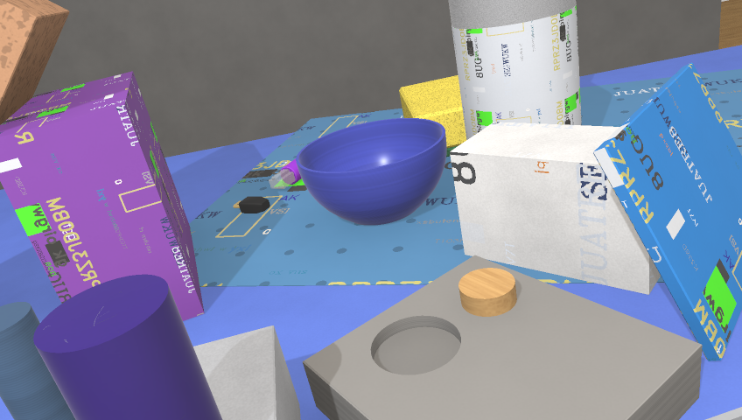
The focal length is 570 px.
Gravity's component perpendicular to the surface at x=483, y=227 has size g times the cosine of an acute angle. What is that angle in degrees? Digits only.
90
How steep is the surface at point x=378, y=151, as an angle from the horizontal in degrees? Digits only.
69
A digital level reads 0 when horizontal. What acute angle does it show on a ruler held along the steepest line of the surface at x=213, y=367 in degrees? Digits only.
0
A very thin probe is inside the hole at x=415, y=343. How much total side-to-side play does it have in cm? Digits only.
3
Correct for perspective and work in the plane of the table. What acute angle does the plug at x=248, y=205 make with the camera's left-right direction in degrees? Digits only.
26
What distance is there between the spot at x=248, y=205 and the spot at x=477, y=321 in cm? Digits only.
22
